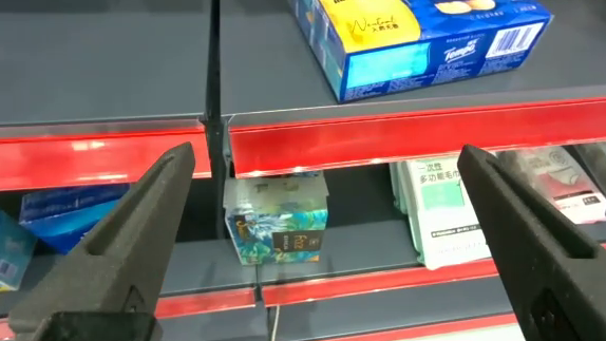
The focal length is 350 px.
Operator: Please tell me whether the spot at (334, 313) or the spot at (428, 225) is farther from the camera.
Robot: the spot at (334, 313)
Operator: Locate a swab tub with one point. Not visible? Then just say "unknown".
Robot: unknown
